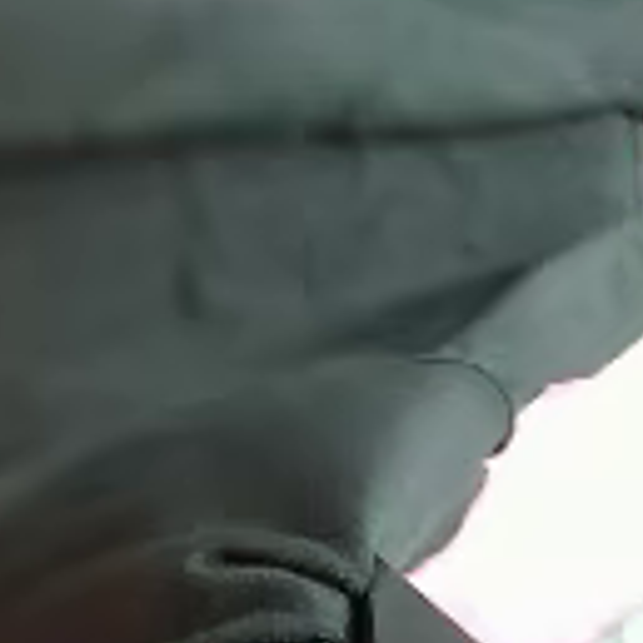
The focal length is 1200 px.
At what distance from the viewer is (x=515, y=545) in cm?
57.9

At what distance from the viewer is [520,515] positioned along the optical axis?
586 millimetres

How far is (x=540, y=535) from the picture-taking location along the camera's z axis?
0.600m

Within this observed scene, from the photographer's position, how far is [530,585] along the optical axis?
1.932 ft
